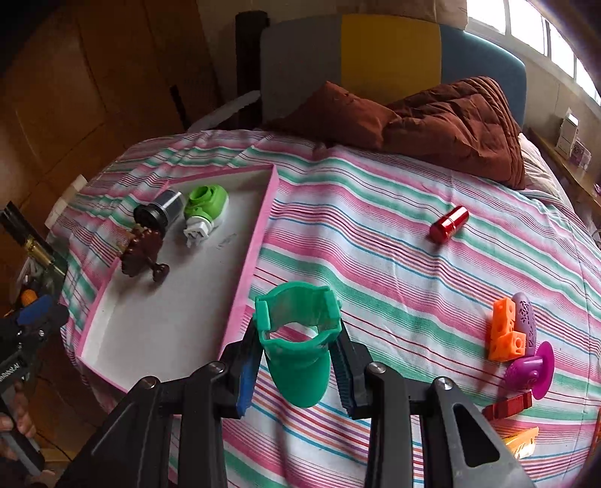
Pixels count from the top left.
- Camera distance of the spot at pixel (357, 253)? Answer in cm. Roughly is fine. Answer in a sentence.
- The camera sees the spot at pixel (357, 253) at a depth of 23cm.
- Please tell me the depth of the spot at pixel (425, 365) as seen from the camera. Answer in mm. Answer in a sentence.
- From where the picture was taken, the spot at pixel (425, 365) is about 156mm away.
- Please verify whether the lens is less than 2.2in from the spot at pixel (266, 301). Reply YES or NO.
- NO
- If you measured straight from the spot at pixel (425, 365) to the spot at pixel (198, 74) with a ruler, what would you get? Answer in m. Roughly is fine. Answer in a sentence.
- The spot at pixel (425, 365) and the spot at pixel (198, 74) are 1.59m apart.
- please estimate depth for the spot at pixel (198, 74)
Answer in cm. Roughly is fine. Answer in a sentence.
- The distance between the lens and the spot at pixel (198, 74) is 94cm.
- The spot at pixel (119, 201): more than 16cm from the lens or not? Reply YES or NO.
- YES
